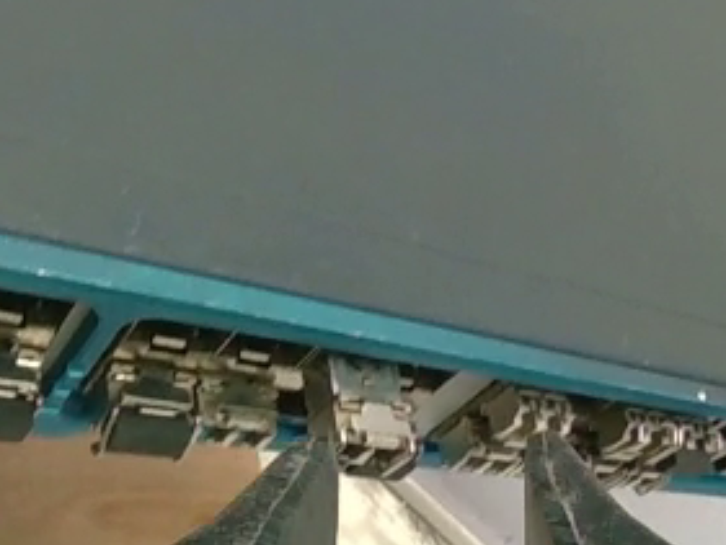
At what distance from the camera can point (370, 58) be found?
196 millimetres

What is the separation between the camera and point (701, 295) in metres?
0.217

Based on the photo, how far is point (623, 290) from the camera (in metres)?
0.200

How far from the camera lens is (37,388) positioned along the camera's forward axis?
5.68 inches

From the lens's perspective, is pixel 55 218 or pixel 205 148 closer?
pixel 55 218

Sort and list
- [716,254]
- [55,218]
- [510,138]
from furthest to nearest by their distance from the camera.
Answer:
[716,254], [510,138], [55,218]

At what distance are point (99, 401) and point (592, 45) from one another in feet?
0.533

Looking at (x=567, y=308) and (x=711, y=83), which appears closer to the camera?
(x=567, y=308)

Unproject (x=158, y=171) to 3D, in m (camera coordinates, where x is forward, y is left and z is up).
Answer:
(0.148, 0.029, 0.014)

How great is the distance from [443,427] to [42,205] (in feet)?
0.285

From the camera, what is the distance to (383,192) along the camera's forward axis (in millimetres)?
175

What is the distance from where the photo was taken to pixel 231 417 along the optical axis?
0.523ft

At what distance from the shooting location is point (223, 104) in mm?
165

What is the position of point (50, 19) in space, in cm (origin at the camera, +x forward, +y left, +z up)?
(15.4, 4.5, 3.7)

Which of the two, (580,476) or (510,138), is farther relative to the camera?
(510,138)

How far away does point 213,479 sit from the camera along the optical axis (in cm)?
48.2

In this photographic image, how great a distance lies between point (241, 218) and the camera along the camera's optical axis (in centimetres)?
15.2

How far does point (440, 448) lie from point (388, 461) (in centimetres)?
3.6

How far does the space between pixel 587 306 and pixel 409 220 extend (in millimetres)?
41

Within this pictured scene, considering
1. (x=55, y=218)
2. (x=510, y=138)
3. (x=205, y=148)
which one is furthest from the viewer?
(x=510, y=138)

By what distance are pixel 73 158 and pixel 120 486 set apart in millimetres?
340

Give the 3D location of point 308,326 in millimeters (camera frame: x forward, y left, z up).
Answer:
(149, 8, -8)

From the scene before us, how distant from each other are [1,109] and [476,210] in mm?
84
